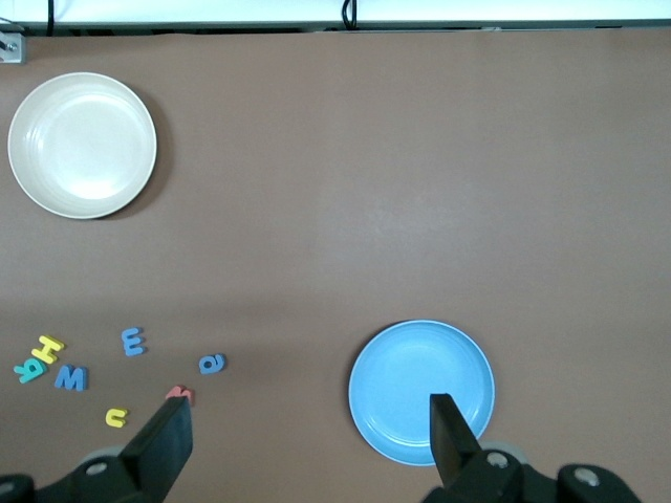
Which is nearer to the camera, would you say: the blue plate @ (420, 391) or the point at (178, 423)? point at (178, 423)
I'd like the distance from the camera to the point at (565, 396). In cm, please. 57.2
what depth is the point at (334, 374) at
In cm, please. 56.7
How far would I have to move to get from the point at (332, 367) to the blue plate @ (420, 391) in a straight line (cm)? 12.7
Work out how far the point at (59, 473) is from the camera's viewpoint. In cm, please. 55.7
camera to the point at (332, 367) distance pls
In cm, please. 56.7
